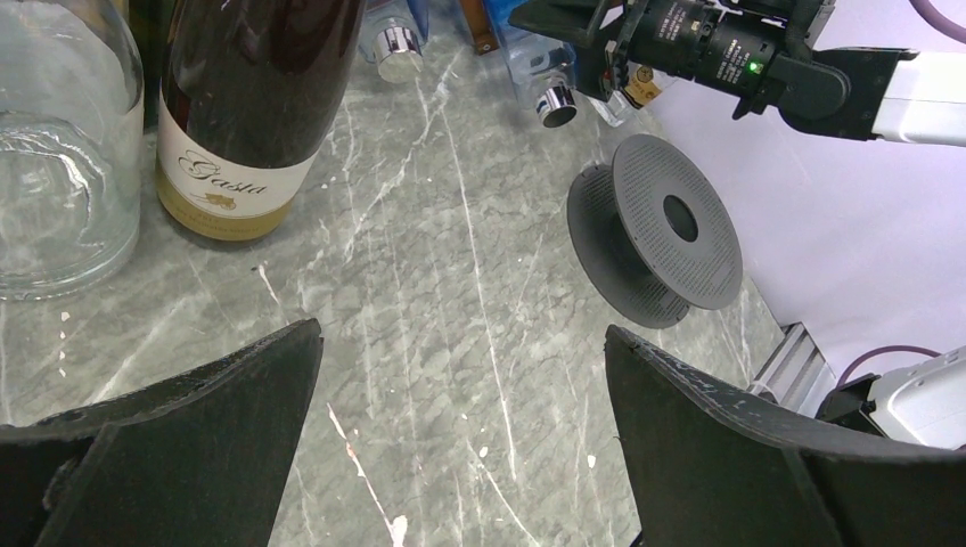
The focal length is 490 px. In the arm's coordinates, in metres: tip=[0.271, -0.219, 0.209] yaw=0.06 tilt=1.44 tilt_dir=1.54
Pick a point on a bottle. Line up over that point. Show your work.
Bottle: at (260, 54)
Spot straight below the gripper: (295, 441)
Offset right in the image ≈ -0.077 m
Offset up in the image ≈ 0.103 m
Image right, in the arm's axes = (cos(yaw), sin(yaw)) = (cos(0.06), sin(0.06)) = (0.998, 0.060)
Image up, in the arm's axes = (-sin(yaw), cos(yaw)) = (-0.060, 0.998)
Move = offset right · image right + offset up · image up = -0.077 · (0.998, 0.060) + 0.103 · (-0.060, 0.998) = (-0.083, 0.098) m
New position = tip + move = (0.271, -0.219) + (-0.083, 0.098) = (0.188, -0.121) m
Length of the move = √((-0.083)² + 0.098²) = 0.128 m
Lined up already (within 0.02 m)? 0.128 ≥ 0.02, so no
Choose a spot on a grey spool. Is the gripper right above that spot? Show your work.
Grey spool: at (652, 230)
Spot straight below the gripper: (295, 441)
Offset right in the image ≈ 0.271 m
Offset up in the image ≈ 0.211 m
Image right, in the arm's axes = (cos(yaw), sin(yaw)) = (cos(0.06), sin(0.06)) = (0.998, 0.060)
Image up, in the arm's axes = (-sin(yaw), cos(yaw)) = (-0.060, 0.998)
Move = offset right · image right + offset up · image up = 0.271 · (0.998, 0.060) + 0.211 · (-0.060, 0.998) = (0.258, 0.227) m
New position = tip + move = (0.271, -0.219) + (0.258, 0.227) = (0.529, 0.008) m
Length of the move = √(0.258² + 0.227²) = 0.344 m
Lined up (within 0.02 m)? 0.344 ≥ 0.02, so no
